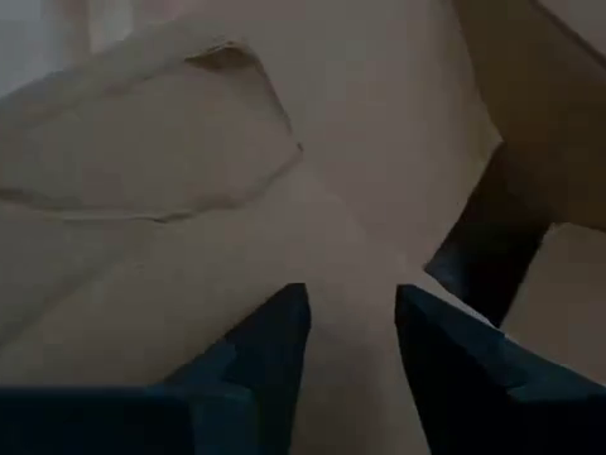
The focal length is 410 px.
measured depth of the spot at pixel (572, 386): 5.7 centimetres
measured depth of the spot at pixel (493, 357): 6.6 centimetres
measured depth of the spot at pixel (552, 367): 6.3 centimetres
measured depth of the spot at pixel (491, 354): 6.7 centimetres
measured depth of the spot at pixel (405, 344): 9.3 centimetres
